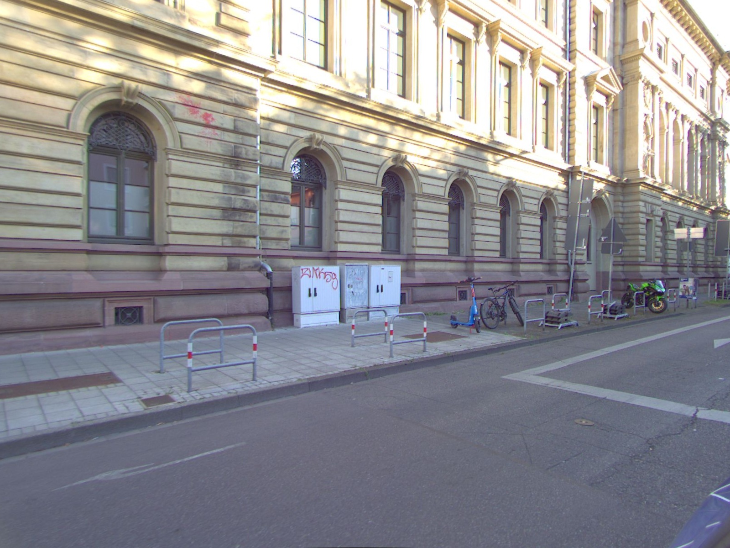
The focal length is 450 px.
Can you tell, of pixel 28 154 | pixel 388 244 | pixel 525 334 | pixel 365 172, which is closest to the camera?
pixel 28 154

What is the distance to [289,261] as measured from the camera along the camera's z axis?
35.7 feet

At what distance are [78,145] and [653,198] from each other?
25.2 meters

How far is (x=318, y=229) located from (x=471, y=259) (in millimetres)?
6194

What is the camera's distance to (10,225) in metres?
7.17

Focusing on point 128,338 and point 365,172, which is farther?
point 365,172

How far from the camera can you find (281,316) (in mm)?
10583

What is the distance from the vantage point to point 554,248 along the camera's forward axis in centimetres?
1984

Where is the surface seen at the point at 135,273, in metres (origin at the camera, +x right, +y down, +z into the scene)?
(-4.39, -0.02, 8.64)

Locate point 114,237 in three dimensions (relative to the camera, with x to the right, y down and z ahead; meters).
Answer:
(-4.79, -0.68, 8.61)

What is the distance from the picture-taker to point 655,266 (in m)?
23.5

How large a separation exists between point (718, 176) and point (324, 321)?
35.3 meters

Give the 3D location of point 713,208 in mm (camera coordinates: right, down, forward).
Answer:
(24747, -4458, 32270)

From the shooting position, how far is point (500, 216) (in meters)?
16.6

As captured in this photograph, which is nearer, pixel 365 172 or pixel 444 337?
pixel 444 337

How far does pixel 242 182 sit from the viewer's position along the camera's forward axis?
9735 millimetres

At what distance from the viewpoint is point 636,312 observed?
49.6ft

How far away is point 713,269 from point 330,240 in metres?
32.6

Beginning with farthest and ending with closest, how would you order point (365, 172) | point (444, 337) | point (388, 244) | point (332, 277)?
point (388, 244) > point (365, 172) > point (332, 277) > point (444, 337)

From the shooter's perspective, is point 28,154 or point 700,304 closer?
point 28,154

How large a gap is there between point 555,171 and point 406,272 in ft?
31.9

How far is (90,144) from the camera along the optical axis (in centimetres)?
825

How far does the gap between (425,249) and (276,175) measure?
17.8ft
